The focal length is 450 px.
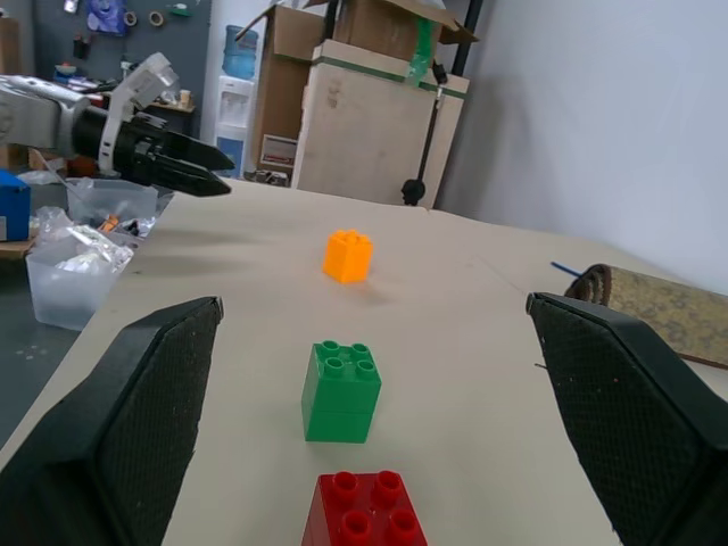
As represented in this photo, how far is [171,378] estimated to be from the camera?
2.99 inches

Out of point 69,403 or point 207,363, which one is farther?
point 207,363

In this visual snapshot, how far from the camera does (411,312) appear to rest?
38.6cm

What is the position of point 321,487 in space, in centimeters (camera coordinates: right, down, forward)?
(-1.2, 7.3, 15.0)

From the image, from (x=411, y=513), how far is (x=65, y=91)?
1.434 ft

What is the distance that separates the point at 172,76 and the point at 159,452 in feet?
1.366

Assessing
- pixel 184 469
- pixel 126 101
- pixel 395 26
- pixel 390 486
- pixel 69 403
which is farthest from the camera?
pixel 395 26

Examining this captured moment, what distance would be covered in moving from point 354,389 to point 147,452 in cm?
15.5

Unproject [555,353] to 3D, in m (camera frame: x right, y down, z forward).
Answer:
(0.041, 0.017, 0.093)

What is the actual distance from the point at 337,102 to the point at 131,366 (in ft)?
3.920

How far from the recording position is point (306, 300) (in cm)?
36.4

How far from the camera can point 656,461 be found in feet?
0.209

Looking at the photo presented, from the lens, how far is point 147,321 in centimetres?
8.0

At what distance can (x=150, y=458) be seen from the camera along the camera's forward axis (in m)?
0.068

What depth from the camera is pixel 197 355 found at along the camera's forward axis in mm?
89

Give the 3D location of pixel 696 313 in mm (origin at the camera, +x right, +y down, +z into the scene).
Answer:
(316, 39, 413)

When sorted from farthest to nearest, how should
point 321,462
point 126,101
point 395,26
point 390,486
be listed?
point 395,26 > point 126,101 > point 321,462 > point 390,486

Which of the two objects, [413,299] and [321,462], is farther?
[413,299]

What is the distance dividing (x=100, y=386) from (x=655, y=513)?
0.082m

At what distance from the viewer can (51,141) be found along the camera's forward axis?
0.383 meters

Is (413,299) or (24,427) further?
(413,299)

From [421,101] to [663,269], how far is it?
2.390ft

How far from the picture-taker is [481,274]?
0.526 meters
